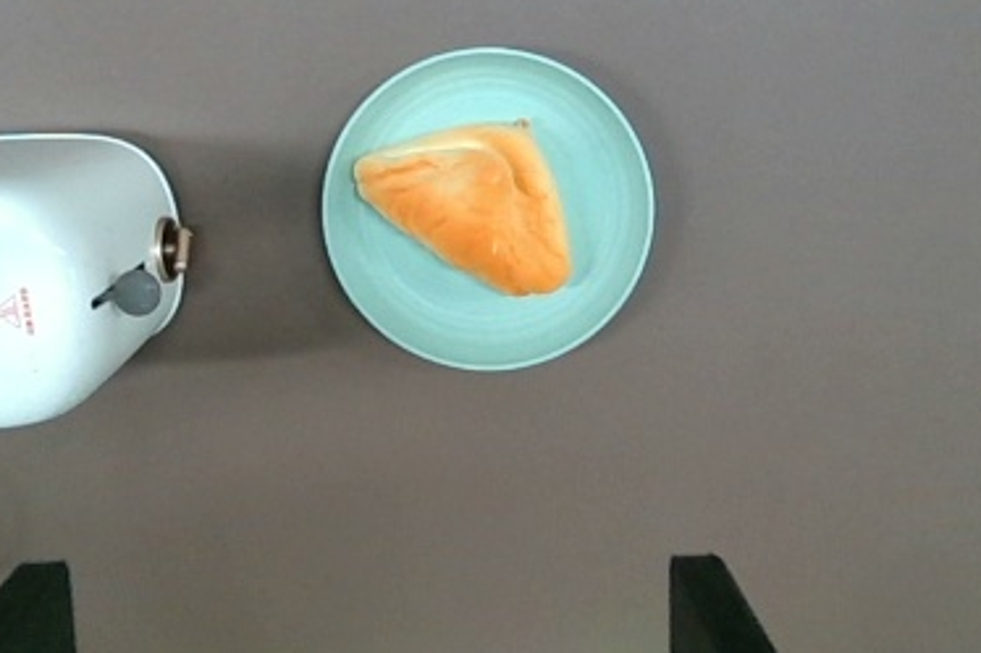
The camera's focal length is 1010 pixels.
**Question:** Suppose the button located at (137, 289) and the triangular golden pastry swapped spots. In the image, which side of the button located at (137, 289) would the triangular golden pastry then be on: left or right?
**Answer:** Left.

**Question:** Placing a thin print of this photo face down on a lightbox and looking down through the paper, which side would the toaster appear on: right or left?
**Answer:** Right.

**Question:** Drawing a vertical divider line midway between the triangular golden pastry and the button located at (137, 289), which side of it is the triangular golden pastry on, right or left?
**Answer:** Right.

